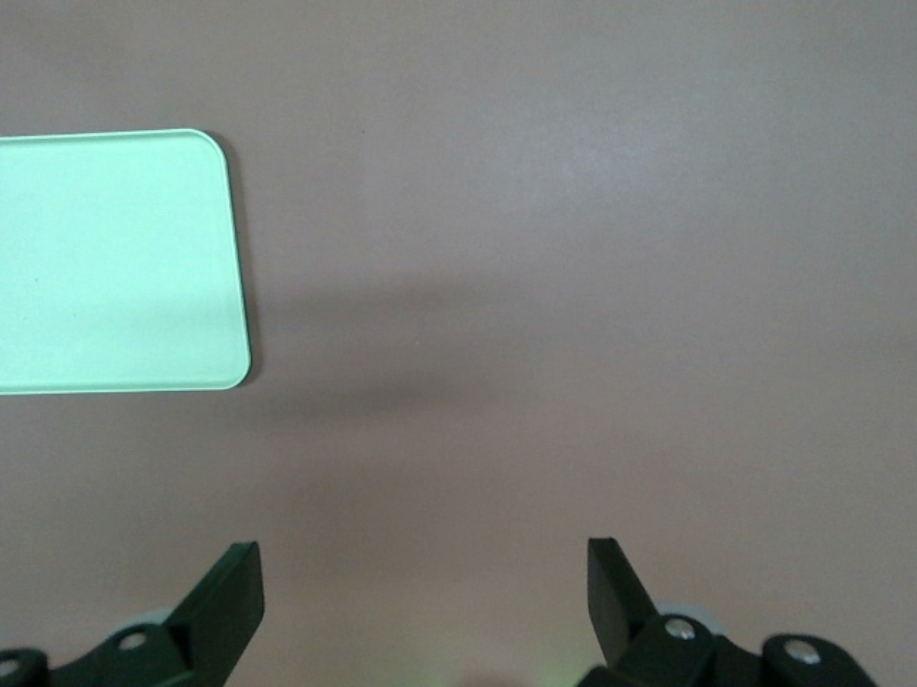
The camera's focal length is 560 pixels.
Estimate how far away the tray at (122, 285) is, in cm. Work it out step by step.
Physical size ~ 27.0 cm
Opposite edges: (119, 133), (125, 391)
Size in the image = sqrt((125 - 119)**2 + (391 - 133)**2) = 258 px
Distance from the camera = focal length * physical size / size in the image = 560 * 27.0 / 258 = 58.6 cm
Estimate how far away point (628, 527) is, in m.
0.61
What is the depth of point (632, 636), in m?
0.11
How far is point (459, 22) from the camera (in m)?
0.51
